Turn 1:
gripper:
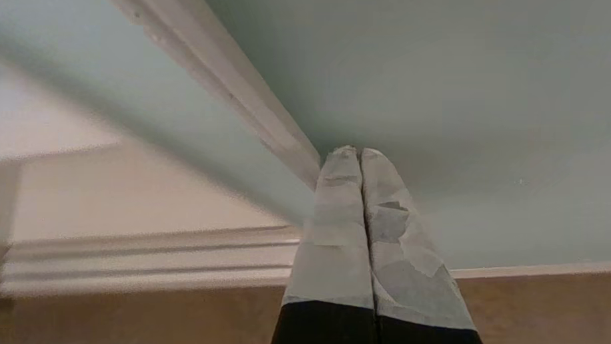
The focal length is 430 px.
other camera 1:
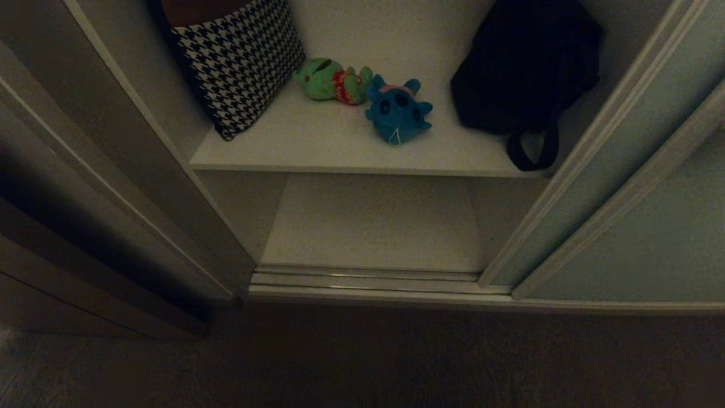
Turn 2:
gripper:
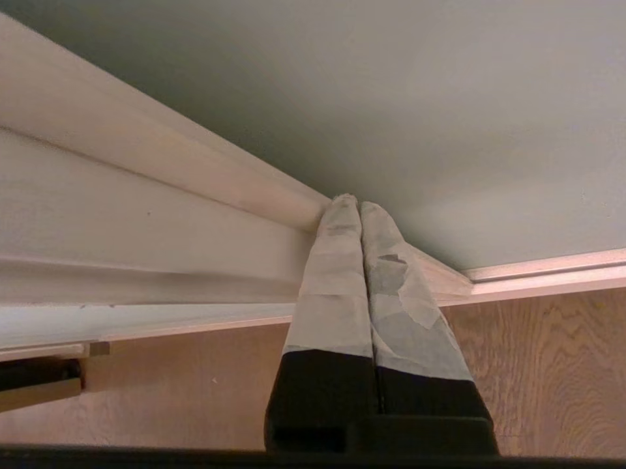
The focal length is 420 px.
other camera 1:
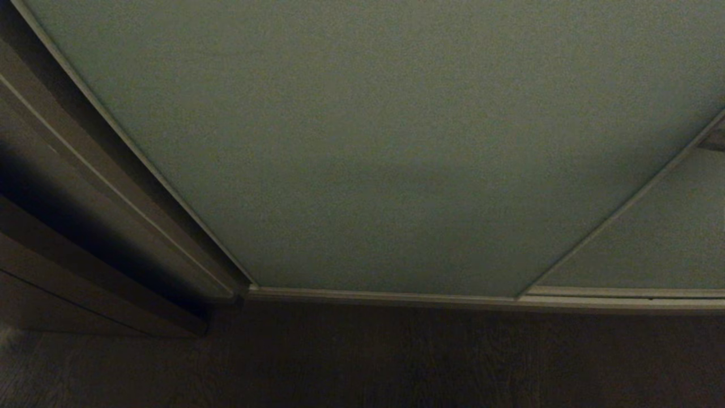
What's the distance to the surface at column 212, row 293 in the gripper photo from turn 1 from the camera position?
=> 87.4 cm.
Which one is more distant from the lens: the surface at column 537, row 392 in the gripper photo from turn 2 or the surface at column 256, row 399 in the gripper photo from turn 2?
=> The surface at column 256, row 399 in the gripper photo from turn 2.
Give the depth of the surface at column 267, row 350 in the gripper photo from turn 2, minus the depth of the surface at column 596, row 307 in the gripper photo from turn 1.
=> 17.0 cm.
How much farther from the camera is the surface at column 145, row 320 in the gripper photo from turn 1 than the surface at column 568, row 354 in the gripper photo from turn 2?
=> 22.4 cm.
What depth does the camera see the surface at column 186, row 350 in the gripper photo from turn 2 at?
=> 96.1 cm.
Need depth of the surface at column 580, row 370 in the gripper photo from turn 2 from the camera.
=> 65.5 cm.
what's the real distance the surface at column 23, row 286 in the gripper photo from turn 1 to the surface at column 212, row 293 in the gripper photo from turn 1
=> 40.0 cm.
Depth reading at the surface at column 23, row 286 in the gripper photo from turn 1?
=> 89.8 cm.
